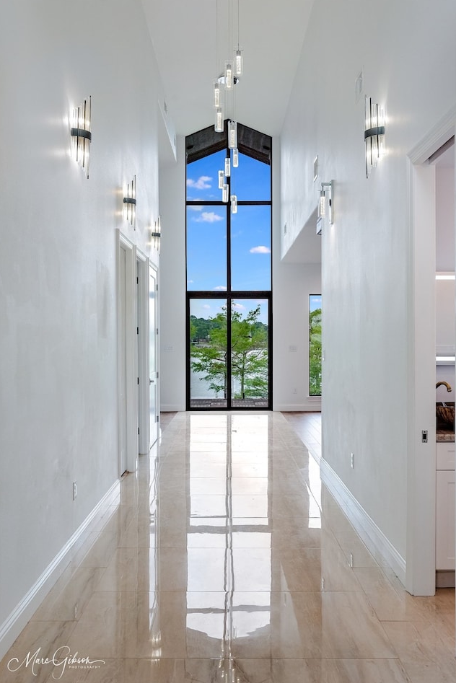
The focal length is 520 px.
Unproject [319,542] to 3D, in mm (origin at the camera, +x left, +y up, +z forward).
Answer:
(-621, -1365, 3556)

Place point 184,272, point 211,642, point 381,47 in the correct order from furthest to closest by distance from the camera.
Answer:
1. point 184,272
2. point 381,47
3. point 211,642

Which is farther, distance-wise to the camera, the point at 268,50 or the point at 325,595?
the point at 268,50

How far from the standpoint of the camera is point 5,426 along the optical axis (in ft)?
7.61

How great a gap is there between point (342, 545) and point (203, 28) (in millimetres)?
6361

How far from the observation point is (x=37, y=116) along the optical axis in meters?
2.75

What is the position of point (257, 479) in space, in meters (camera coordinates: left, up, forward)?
(-0.29, -1.36, 5.12)

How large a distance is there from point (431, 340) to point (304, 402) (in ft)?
25.2

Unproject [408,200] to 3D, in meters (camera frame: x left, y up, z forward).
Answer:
(-1.00, 0.78, 2.89)

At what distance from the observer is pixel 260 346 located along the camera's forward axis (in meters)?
10.5

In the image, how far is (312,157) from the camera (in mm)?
6247

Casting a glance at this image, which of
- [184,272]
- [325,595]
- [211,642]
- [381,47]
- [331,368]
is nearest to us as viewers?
[211,642]

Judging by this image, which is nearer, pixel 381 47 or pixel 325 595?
pixel 325 595

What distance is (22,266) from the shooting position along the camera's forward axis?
8.31 feet

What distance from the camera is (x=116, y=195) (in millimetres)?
4784

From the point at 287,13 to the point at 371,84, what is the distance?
3.55 meters

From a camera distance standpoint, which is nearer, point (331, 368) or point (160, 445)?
point (331, 368)

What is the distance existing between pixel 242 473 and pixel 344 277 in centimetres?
225

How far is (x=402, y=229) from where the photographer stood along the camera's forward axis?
2986 mm

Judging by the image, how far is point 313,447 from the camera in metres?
6.75

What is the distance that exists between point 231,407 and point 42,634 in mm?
8081

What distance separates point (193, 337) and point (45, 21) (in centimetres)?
783

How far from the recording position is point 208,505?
4308 mm
